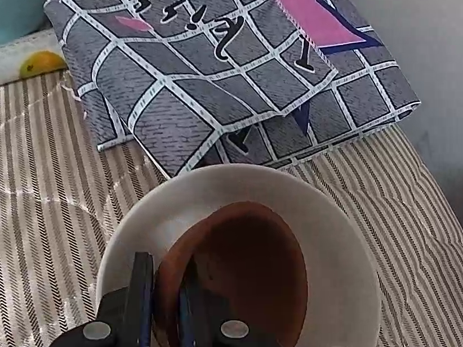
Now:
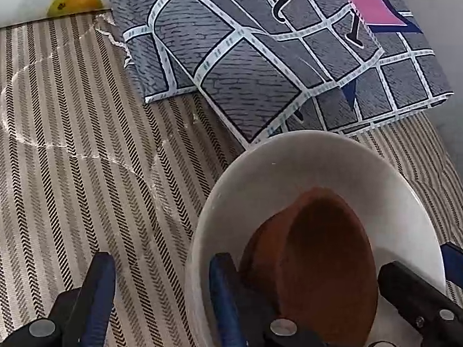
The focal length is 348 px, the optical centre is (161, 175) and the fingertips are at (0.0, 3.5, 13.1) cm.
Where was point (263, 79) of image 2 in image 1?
[181, 122]
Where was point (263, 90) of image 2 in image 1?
[181, 132]
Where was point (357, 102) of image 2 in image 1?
[311, 127]
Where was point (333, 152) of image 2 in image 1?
[239, 182]
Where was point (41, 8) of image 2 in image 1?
[13, 71]
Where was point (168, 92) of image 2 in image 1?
[117, 139]
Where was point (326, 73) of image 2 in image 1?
[268, 104]
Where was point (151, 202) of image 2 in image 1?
[101, 237]
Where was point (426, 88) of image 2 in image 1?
[387, 102]
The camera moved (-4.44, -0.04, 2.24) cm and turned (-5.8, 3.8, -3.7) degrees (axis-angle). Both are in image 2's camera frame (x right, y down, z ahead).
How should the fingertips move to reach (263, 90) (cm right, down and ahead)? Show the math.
In image 1: (181, 132)
Lens distortion: small
With the camera's turn undone = (181, 132) rotated by (5.8, -3.8, 3.7) degrees = (162, 96)
Disparity in x = 162 - 263 = -101 px
Pixels from centre = 162 - 161 = 1 px
Depth = (focal length × move right - pixels from centre × move ahead) / disparity = (348 × (-4.44) - 1 × 2.24) / (-101) = (-1545.12 - 2.24) / (-101) = -1547.36 / (-101) = 15.3 cm
Right of the camera ≈ 4.7 cm
Down from the camera ≈ -3.9 cm
From the fingertips = (right, down, depth) - fingertips = (4.7, -3.9, 15.3) - (0.0, 3.5, 13.1) = (4.7, -7.4, 2.2) cm
Between the fingers? no
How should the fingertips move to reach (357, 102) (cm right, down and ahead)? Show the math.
In image 1: (311, 127)
Lens distortion: too large to triangulate
Depth by eye ≈ 22.1 cm
Right of the camera ≈ 14.3 cm
Down from the camera ≈ -5.3 cm
From the fingertips = (right, down, depth) - fingertips = (14.3, -5.3, 22.1) - (0.0, 3.5, 13.1) = (14.3, -8.8, 9.0) cm
Between the fingers? no
